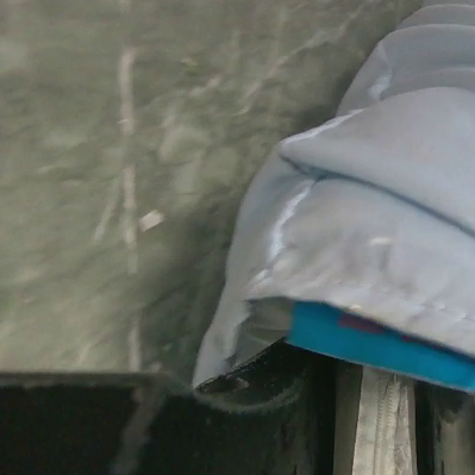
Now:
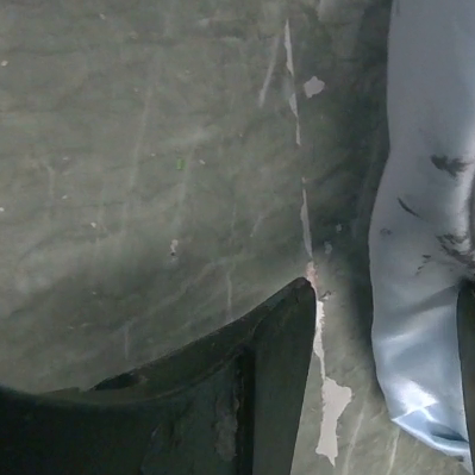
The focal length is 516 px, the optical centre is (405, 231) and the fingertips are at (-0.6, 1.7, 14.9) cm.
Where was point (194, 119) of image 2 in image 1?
[26, 259]
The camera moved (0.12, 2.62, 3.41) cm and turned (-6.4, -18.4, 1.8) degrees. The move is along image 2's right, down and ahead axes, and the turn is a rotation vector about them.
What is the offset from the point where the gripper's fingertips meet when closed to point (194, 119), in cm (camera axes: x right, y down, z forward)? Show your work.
Match in image 1: (26, 259)
Lens distortion: small
With the camera's turn undone = (26, 259) rotated by (6.4, 18.4, -1.8) degrees = (239, 209)
Shift in y = 209 - 119 = 90 px
Pixels from centre = 209 - 231 = -22 px
Depth = (focal length · move down - pixels from centre · move ahead) / shift = (516 · 2.62 - (-22) · 3.41) / 90 = (1351.92 - (-75.02)) / 90 = 1426.94 / 90 = 15.9 cm
Right of the camera = (x - centre x) · depth / focal length = (194 - 405) · 15.9 / 516 = -6.5 cm
Down from the camera = (y - centre y) · depth / focal length = (119 - 231) · 15.9 / 516 = -3.5 cm
Offset = (right, down, depth) - fingertips = (-6.5, -3.5, 15.9) - (-0.6, 1.7, 14.9) = (-5.9, -5.2, 1.0) cm
Is that point where the fingertips would close? no
